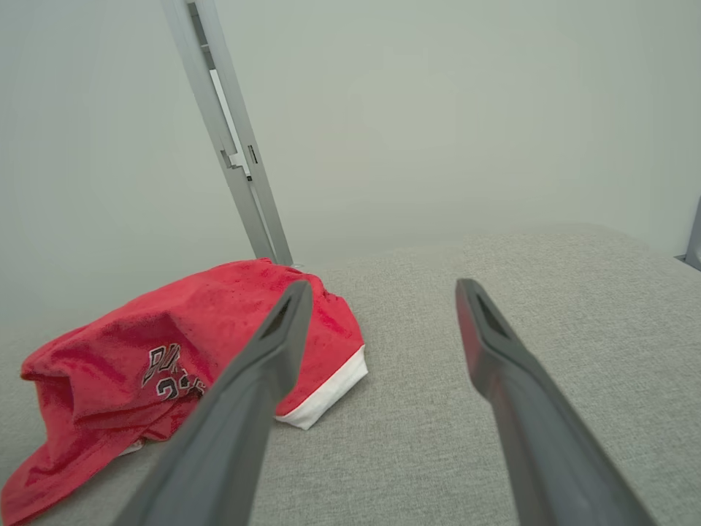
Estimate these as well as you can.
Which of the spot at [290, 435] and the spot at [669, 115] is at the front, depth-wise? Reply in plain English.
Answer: Closer: the spot at [290, 435]
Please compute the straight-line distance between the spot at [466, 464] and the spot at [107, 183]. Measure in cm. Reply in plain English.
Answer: About 80.1 cm apart.
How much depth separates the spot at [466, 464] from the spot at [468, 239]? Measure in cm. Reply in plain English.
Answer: I'd say 25.3 cm.
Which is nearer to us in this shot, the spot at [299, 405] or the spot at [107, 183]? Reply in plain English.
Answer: The spot at [299, 405] is in front.
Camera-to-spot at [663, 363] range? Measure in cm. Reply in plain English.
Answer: It's about 23.1 cm away.
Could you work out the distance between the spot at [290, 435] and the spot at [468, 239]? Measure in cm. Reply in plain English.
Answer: About 32.1 cm.
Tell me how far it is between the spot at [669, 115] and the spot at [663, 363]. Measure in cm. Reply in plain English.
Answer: ~67.9 cm
